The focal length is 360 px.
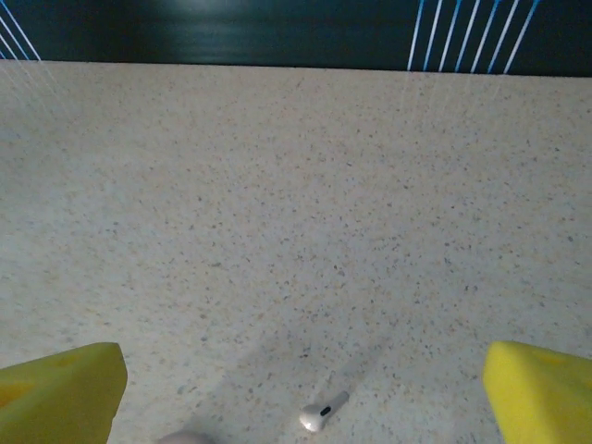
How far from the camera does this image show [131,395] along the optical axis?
243 millimetres

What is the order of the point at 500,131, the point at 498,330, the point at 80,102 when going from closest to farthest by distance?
the point at 498,330
the point at 500,131
the point at 80,102

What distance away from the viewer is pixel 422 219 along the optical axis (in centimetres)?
31.0

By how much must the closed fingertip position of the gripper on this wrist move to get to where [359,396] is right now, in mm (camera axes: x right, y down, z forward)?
(39, 76, 141)

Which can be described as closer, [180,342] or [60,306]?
[180,342]

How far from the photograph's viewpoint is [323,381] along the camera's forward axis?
24.1 cm

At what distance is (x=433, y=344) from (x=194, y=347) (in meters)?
0.168

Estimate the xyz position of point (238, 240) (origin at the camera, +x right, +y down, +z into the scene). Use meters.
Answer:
(-0.050, 0.013, 0.309)

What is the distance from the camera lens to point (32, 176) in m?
0.370

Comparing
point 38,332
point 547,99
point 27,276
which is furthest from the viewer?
point 547,99

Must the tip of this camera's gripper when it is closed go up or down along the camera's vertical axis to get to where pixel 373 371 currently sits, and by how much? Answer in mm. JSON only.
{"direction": "down", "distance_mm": 63}

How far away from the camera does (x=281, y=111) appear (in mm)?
404

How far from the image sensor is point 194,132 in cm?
39.2

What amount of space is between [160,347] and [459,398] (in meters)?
0.206

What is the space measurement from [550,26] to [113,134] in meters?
0.482

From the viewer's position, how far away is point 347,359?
0.248 m

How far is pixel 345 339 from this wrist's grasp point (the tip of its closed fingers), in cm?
17.2

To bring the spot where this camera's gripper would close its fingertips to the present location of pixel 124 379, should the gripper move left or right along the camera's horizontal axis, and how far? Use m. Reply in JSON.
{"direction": "left", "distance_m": 0.047}

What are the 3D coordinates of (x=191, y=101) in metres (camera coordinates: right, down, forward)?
(-0.124, -0.147, 0.425)

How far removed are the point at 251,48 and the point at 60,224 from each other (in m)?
0.294

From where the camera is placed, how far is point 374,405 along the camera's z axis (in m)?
0.231

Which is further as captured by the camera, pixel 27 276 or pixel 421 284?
pixel 27 276

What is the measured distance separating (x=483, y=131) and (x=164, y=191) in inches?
12.76

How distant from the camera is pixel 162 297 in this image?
0.929ft

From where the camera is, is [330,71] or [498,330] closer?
[498,330]

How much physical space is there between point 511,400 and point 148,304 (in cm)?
25.9

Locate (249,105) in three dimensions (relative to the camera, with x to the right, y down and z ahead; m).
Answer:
(-0.055, -0.137, 0.413)
